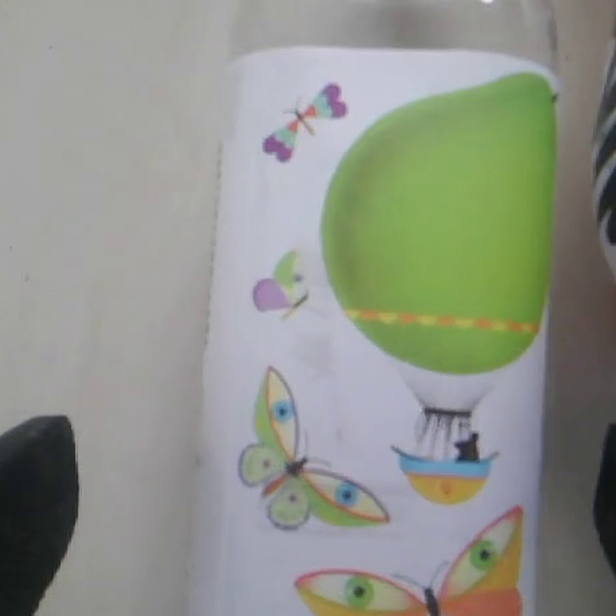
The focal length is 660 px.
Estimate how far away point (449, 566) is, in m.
0.10
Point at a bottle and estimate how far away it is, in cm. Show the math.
Position in the image: (382, 287)
Opposite edges: (210, 312), (544, 329)
Span in the image = sqrt((544 - 210)^2 + (329 - 312)^2) = 334 px
Physical span: about 5.6 cm
Distance from the camera = focal length * physical span / span in the image = 660 * 5.6 / 334 = 11.1 cm
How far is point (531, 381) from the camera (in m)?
0.11
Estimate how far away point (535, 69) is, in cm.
10.8
